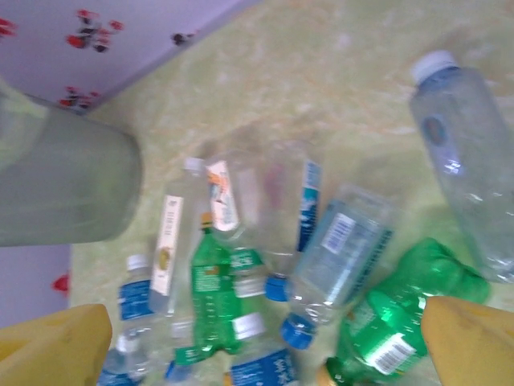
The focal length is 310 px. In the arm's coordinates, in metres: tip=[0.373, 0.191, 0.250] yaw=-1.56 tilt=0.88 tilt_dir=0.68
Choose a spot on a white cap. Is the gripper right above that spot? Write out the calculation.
White cap: pixel (434, 66)
Where the gripper would land: (411, 280)
Error right in the picture ≈ 0.037 m
Error up in the picture ≈ 0.168 m
Picture right, in the arm's axes = (cos(yaw), sin(yaw)) = (cos(-1.56), sin(-1.56)) = (0.011, -1.000)
Picture up, in the arm's axes = (-sin(yaw), cos(yaw)) = (1.000, 0.011)
Move = error right × picture right + error up × picture up = 0.037 × (0.011, -1.000) + 0.168 × (1.000, 0.011) = (0.168, -0.035) m
Goal = tip + move = (0.373, 0.191) + (0.168, -0.035) = (0.541, 0.156) m
Length of the move = √(0.168² + (-0.035)²) = 0.172 m
Lined up (within 0.02 m)? 0.172 ≥ 0.02, so no
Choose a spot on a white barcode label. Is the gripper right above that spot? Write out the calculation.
White barcode label: pixel (391, 355)
Where the gripper would land: (411, 280)
Error right in the picture ≈ -0.018 m
Error up in the picture ≈ -0.053 m
Picture right, in the arm's axes = (cos(yaw), sin(yaw)) = (cos(-1.56), sin(-1.56)) = (0.011, -1.000)
Picture up, in the arm's axes = (-sin(yaw), cos(yaw)) = (1.000, 0.011)
Move = error right × picture right + error up × picture up = -0.018 × (0.011, -1.000) + (-0.053) × (1.000, 0.011) = (-0.053, 0.017) m
Goal = tip + move = (0.373, 0.191) + (-0.053, 0.017) = (0.320, 0.208) m
Length of the move = √((-0.053)² + 0.017²) = 0.056 m
Lined up (within 0.02 m)? 0.056 ≥ 0.02, so no
